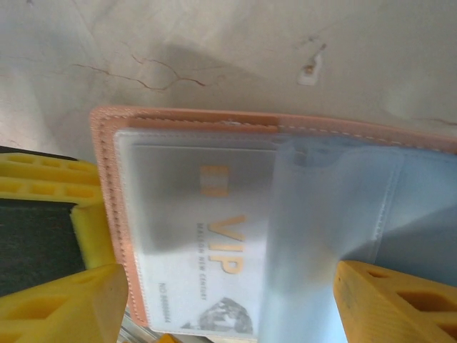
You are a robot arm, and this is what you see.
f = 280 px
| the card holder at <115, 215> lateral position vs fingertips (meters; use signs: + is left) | 0.038 |
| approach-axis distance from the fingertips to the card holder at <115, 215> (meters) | 0.008 |
